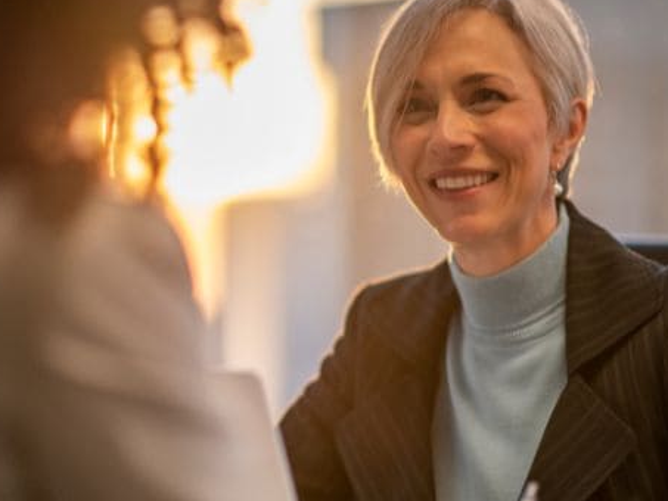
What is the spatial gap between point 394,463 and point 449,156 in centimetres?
38

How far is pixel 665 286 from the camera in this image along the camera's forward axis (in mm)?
1520

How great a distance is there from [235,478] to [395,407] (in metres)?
0.91

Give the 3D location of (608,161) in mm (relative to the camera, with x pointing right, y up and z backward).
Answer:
(691, 225, -3310)

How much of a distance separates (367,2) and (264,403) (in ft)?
8.34

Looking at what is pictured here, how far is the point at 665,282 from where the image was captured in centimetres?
153

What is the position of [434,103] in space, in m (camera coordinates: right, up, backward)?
(0.13, 0.18, -1.64)

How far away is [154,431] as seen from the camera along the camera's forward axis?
705 millimetres

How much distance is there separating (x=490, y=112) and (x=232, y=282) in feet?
8.36

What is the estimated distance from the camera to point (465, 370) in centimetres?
164

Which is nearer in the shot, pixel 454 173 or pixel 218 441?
pixel 218 441

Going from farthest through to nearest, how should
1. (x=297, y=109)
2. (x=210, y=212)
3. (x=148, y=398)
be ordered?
1. (x=210, y=212)
2. (x=297, y=109)
3. (x=148, y=398)

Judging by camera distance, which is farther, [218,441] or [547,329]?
[547,329]

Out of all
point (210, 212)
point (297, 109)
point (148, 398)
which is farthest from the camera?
point (210, 212)

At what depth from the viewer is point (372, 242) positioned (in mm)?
3611

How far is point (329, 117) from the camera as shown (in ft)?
11.0

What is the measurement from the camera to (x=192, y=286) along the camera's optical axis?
74 centimetres

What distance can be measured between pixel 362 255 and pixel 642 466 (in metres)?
2.26

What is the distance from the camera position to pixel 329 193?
393cm

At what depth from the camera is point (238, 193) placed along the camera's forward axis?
3770mm

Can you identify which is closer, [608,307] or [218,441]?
[218,441]

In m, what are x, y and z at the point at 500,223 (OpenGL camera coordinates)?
(0.20, 0.03, -1.61)

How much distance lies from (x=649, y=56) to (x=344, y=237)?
3.28 feet
